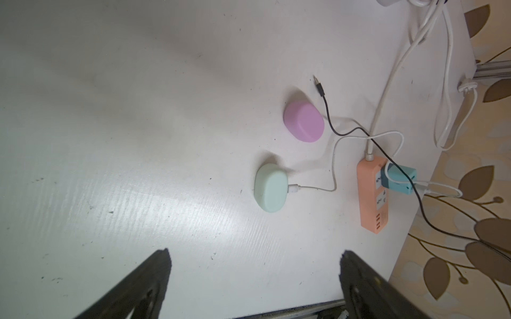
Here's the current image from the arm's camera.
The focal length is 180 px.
Query: how far is the orange power strip from the camera along each axis (x forward, y left, z up)? give three numbers in mm.
Result: (341, -229, -71)
